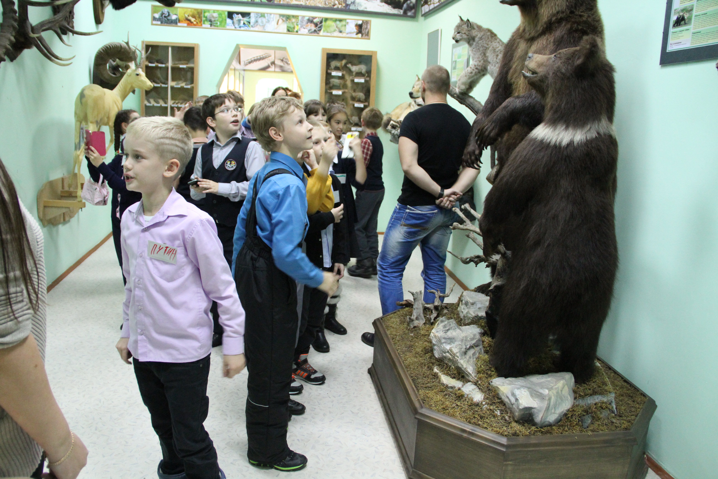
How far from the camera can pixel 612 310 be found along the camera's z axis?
7.78ft

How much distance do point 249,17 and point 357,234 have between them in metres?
3.24

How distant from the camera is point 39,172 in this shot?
3840mm

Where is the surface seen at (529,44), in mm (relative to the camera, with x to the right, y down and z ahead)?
(693, -795, 1992)

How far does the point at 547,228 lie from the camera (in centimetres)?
179

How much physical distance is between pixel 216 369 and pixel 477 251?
2.53 m

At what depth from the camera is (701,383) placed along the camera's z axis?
1.86m

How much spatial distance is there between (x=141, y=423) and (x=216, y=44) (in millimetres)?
5207

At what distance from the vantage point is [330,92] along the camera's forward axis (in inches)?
253

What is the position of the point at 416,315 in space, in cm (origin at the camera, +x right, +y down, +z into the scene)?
(32, 43, 274)

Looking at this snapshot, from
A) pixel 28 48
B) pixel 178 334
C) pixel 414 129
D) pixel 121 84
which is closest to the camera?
pixel 178 334

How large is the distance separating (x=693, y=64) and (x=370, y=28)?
505 centimetres

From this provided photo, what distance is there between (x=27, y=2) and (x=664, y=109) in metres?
3.69

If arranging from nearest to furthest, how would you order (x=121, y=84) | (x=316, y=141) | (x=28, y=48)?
(x=316, y=141) < (x=28, y=48) < (x=121, y=84)

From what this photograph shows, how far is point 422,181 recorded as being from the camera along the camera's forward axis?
9.23ft

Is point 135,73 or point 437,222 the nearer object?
point 437,222

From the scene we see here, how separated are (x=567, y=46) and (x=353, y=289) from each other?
310 cm

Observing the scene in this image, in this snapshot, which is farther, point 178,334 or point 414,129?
point 414,129

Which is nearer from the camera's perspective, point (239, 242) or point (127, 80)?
point (239, 242)

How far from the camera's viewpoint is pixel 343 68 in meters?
6.37

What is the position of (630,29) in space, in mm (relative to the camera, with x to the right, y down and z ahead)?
(1263, -978, 2279)

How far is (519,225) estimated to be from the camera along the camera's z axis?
76.7 inches

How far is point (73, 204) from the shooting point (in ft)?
12.7
